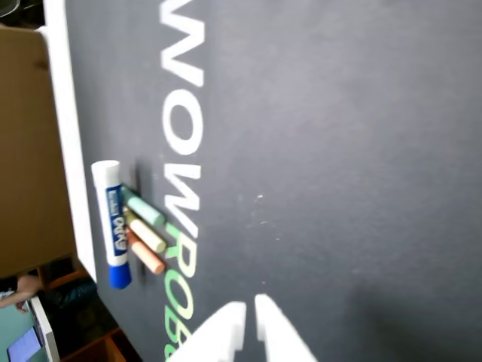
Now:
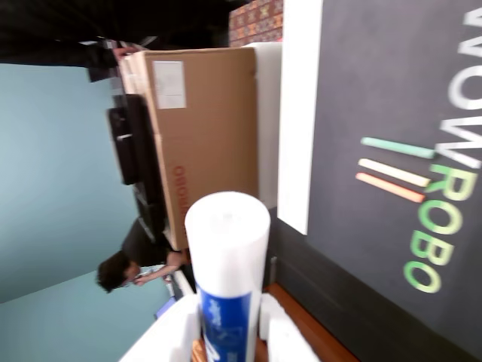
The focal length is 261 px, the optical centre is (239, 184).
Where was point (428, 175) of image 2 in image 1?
[164, 236]
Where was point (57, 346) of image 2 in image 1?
out of view
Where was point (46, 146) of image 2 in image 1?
out of view
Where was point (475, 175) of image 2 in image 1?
[195, 246]
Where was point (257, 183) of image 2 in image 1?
[67, 211]
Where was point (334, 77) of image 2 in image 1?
[85, 85]
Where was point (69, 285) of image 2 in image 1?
out of view
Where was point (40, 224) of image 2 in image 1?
out of view
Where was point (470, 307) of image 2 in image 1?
out of view
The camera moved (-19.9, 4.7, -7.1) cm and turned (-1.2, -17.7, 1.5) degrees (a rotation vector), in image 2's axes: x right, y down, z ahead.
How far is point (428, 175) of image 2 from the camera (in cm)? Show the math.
Same point in image 1: (164, 236)
Lens distortion: small
Corrected for the turn = (164, 236) rotated by (1.2, 17.7, -1.5) degrees = (248, 229)
Shift in x = 248 - 428 = -180 px
Pixels from centre = 248 - 239 = 9 px
Depth = (focal length * move right - pixels from centre * move ahead) / shift = (261 * (-19.9) - 9 * (-7.1)) / (-180) = (-5193.9 - (-63.9)) / (-180) = -5130 / (-180) = 28.5 cm
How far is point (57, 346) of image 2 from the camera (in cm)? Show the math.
Same point in image 1: out of view, so can't triangulate
Depth: about 231.6 cm
